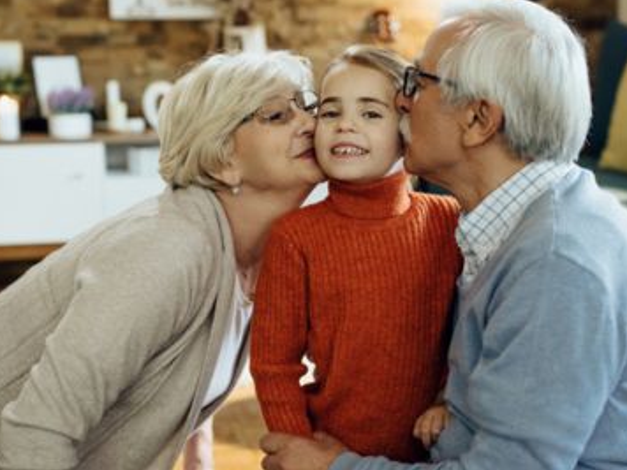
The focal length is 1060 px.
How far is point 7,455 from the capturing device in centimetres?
143

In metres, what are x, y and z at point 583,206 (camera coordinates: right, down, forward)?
(0.33, -0.03, 1.29)

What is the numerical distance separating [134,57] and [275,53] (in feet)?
9.58

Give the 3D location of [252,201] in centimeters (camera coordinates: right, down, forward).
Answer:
(-10, -5, 173)

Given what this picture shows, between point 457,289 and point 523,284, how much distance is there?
36 cm

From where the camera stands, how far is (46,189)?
4.06 meters

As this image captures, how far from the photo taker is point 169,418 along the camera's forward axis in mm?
1597

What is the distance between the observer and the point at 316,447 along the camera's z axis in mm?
1521

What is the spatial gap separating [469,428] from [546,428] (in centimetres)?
20

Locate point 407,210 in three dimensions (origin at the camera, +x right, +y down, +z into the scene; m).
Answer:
(0.14, -0.04, 1.61)

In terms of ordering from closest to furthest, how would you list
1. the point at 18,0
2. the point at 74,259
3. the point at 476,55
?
the point at 476,55
the point at 74,259
the point at 18,0

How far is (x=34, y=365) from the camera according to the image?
5.20ft

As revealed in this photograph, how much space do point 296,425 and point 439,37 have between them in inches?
23.8

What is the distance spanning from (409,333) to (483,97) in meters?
0.38

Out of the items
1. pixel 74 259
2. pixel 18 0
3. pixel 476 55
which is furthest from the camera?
pixel 18 0

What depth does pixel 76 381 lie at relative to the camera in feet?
4.67

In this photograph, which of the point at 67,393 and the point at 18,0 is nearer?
the point at 67,393

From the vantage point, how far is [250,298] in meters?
1.83

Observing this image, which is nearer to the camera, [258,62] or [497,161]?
[497,161]

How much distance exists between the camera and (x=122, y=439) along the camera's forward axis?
160 centimetres

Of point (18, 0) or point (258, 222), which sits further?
point (18, 0)

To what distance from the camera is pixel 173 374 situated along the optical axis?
159 centimetres

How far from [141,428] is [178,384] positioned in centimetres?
9
